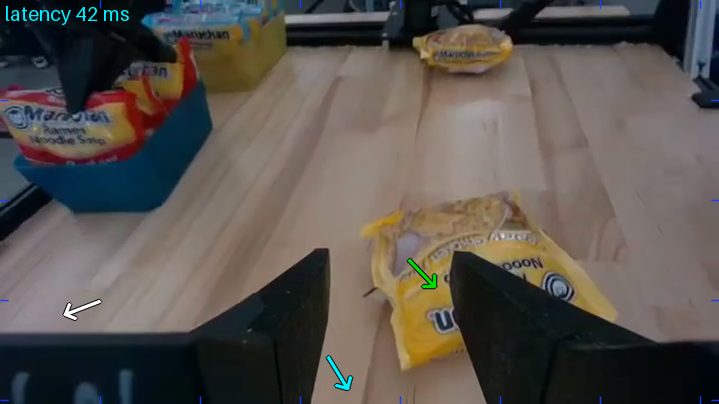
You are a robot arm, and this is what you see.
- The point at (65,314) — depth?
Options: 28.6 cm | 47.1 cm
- 28.6 cm
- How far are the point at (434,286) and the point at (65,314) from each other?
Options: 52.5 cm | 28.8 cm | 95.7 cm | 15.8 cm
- 28.8 cm
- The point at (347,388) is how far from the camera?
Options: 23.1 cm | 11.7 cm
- 23.1 cm
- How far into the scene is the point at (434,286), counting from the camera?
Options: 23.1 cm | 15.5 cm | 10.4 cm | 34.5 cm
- 23.1 cm
